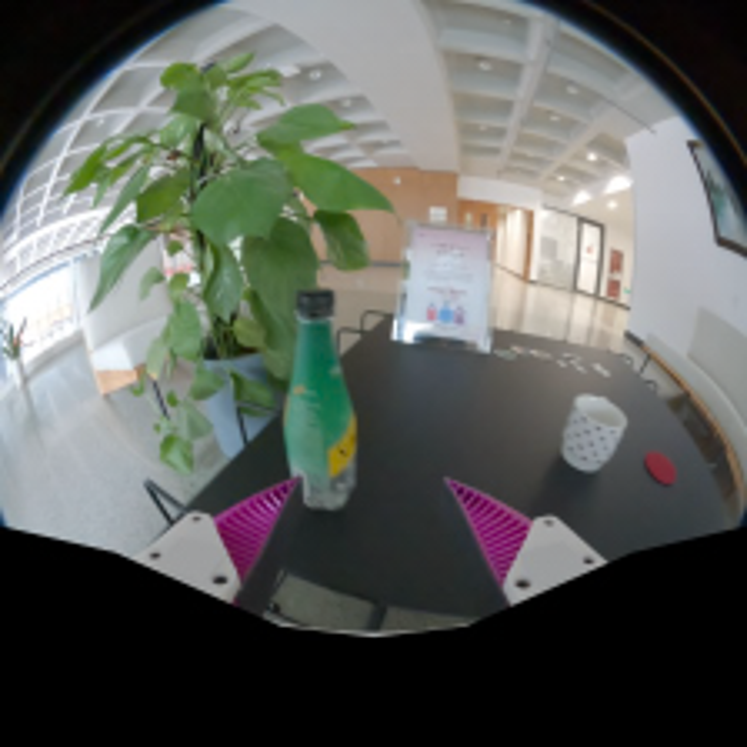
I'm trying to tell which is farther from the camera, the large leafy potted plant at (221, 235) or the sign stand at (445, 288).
sign stand
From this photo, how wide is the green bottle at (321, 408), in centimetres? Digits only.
4.9
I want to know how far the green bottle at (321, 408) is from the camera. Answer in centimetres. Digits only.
22.3
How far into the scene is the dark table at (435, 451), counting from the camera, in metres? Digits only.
0.363
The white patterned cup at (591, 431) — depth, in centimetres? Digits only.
28.7
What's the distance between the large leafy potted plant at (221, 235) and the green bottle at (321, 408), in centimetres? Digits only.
32.6
